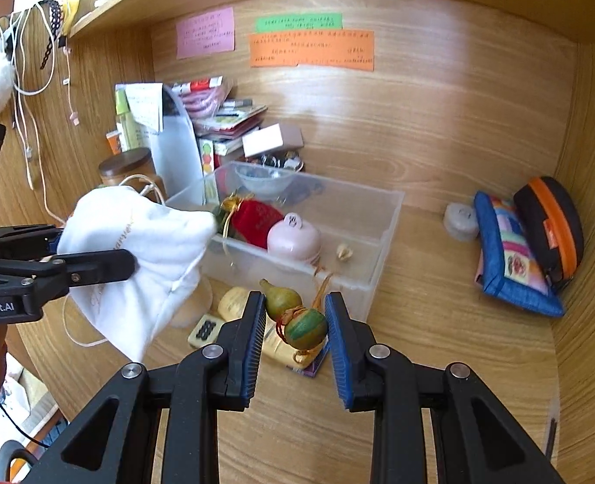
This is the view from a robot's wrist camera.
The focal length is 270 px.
Query: Guess how far the wooden desk at pixel (448, 337) is from the lens.
Result: roughly 23.0 cm
Query: Depth of the spot at pixel (136, 272) from the viewer?
Result: roughly 14.1 cm
Query: What's the distance from my viewpoint to the small gourd charm at pixel (297, 316)?
Result: roughly 10.8 cm
Query: what is distance of the spot at pixel (82, 245) to the camera
Result: roughly 11.9 cm
